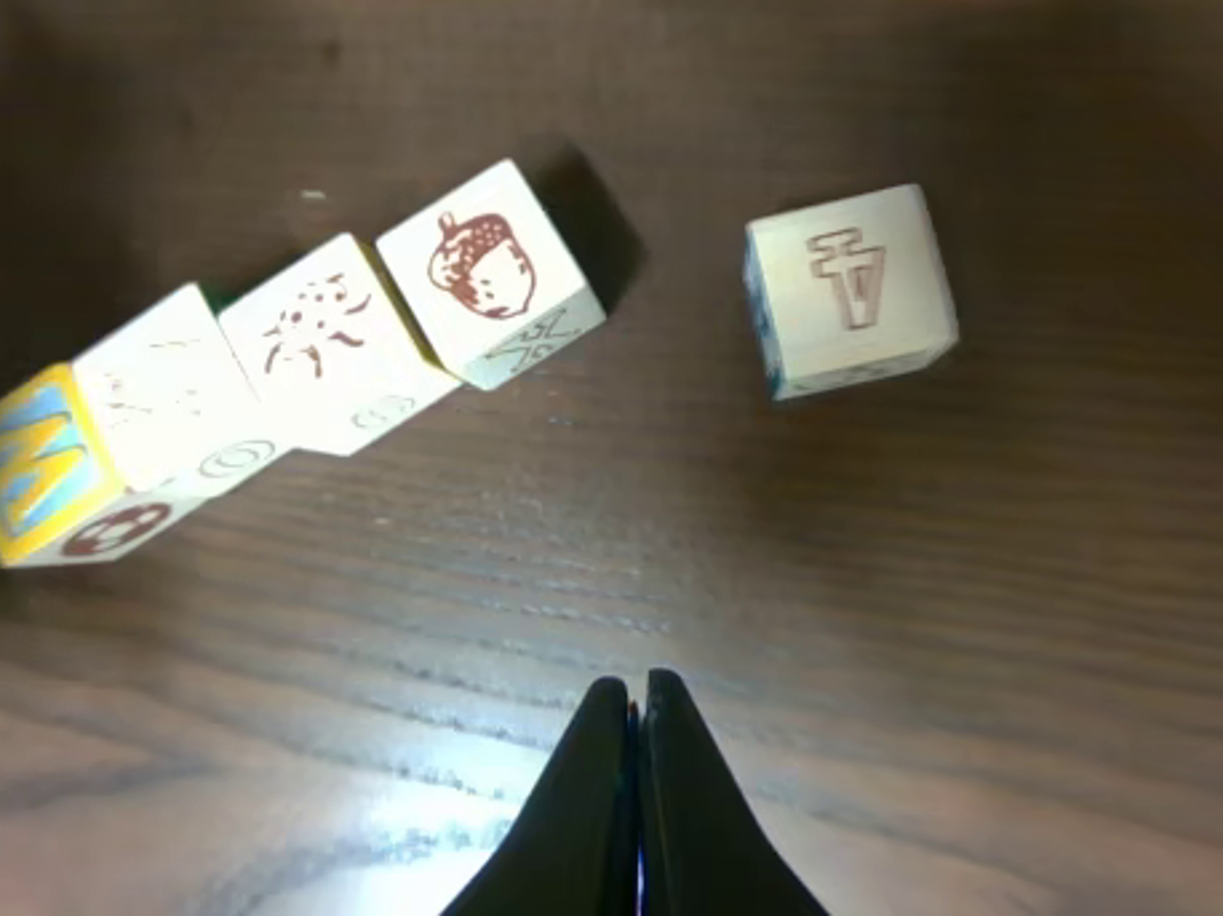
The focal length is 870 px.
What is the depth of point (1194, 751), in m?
0.16
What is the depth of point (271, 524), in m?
0.19
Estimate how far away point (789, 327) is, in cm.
15.0
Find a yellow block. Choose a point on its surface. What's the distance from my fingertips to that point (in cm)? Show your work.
Where the fingertips would meet: pixel (617, 750), depth ~ 9.5 cm
Yellow block: pixel (30, 463), depth ~ 16.2 cm
Forward = object depth - fingertip depth = 16.2 - 9.5 = 6.7 cm
Right of the fingertips ~ -11.1 cm
Down from the fingertips ~ -2.9 cm
Straight-line distance = sqrt(forward**2 + right**2 + down**2) = sqrt(6.7**2 + (-11.1)**2 + (-2.9)**2) = 13.3 cm
